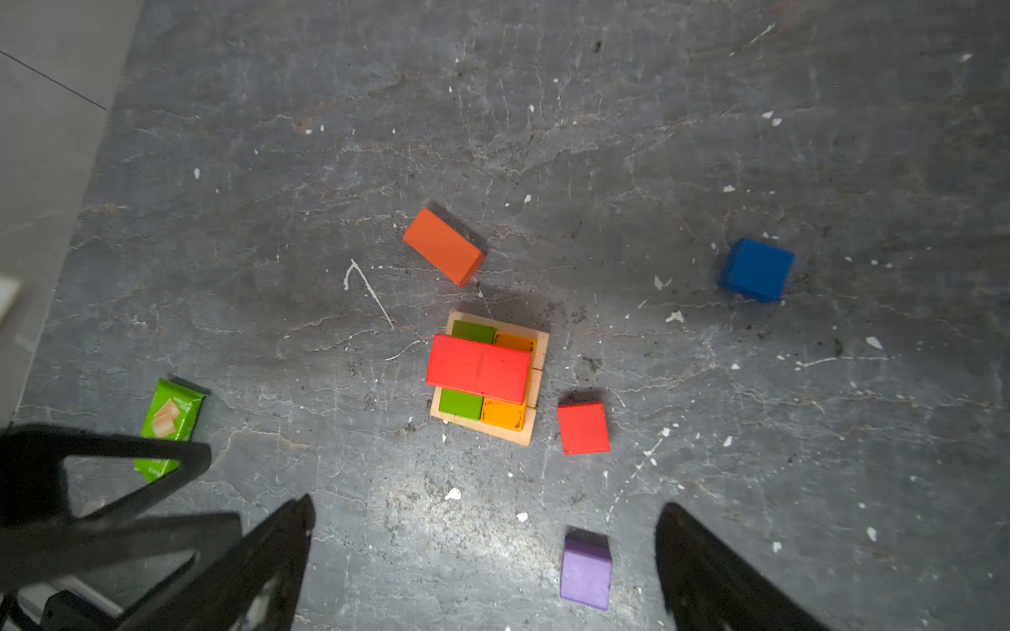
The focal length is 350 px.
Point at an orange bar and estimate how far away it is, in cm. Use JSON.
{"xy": [443, 247], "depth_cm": 26.9}
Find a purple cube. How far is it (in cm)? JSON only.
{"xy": [585, 571], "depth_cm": 22.5}
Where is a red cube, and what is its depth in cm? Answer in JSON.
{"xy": [584, 429], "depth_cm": 23.4}
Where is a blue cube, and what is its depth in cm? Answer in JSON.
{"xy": [755, 270], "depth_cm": 22.1}
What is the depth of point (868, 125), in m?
0.228
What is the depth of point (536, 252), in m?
0.268
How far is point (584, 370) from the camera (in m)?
0.252
